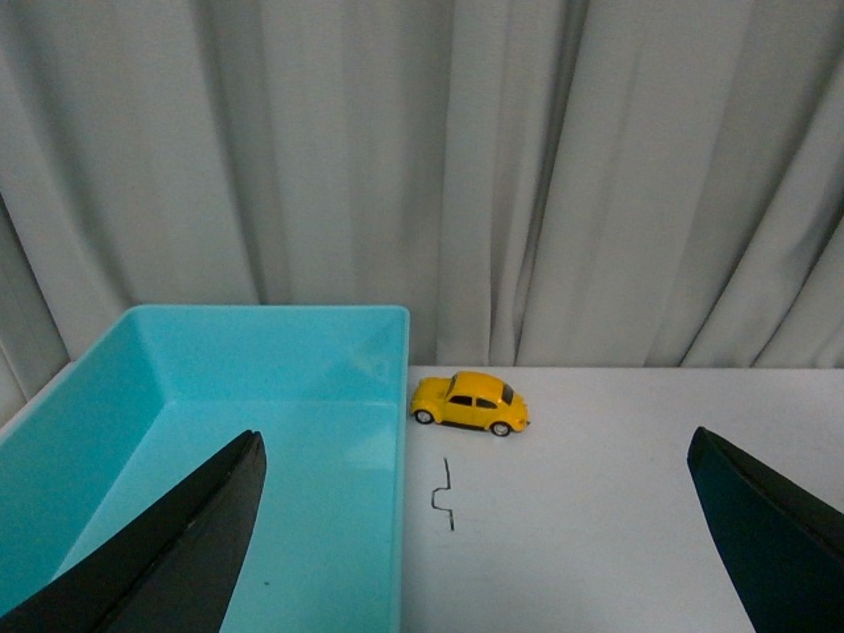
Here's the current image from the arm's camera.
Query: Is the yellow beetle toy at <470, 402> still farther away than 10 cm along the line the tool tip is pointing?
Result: yes
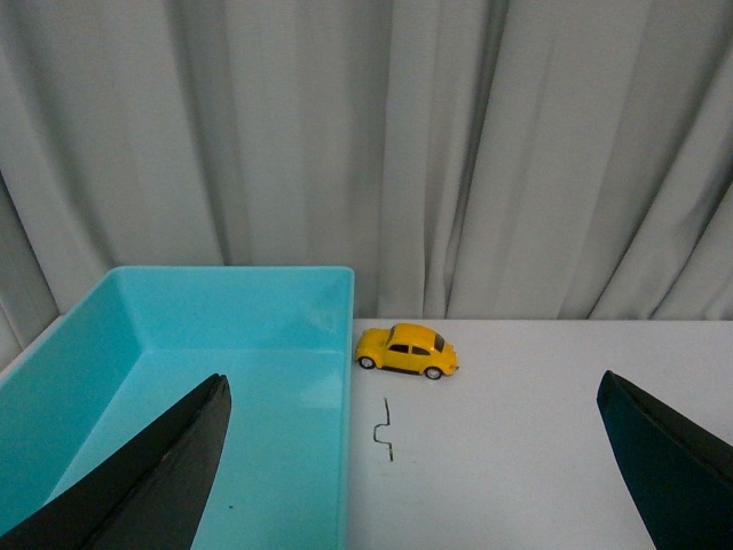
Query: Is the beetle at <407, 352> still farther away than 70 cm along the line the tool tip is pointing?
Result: no
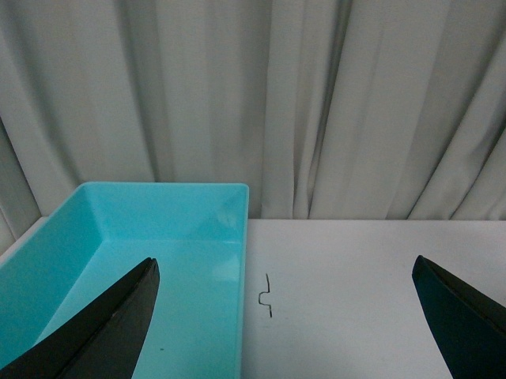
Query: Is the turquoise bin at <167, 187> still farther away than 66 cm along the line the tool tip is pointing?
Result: no
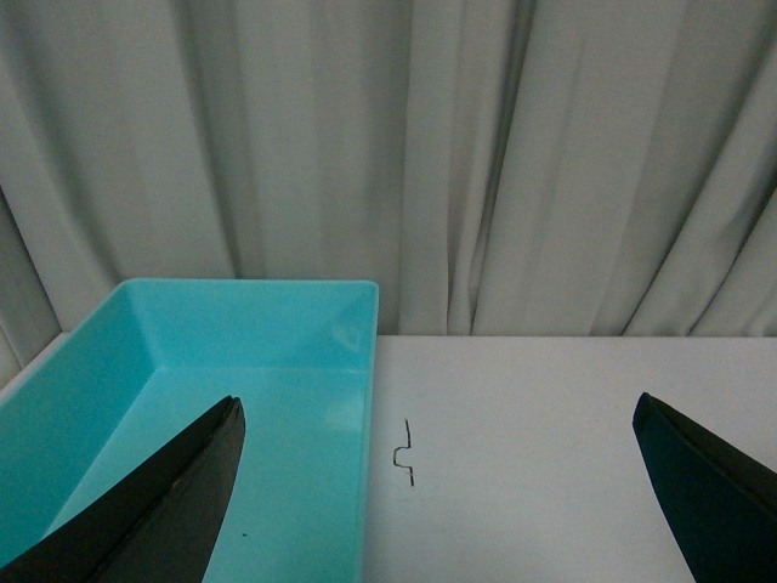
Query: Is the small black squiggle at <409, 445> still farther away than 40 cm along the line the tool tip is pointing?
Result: no
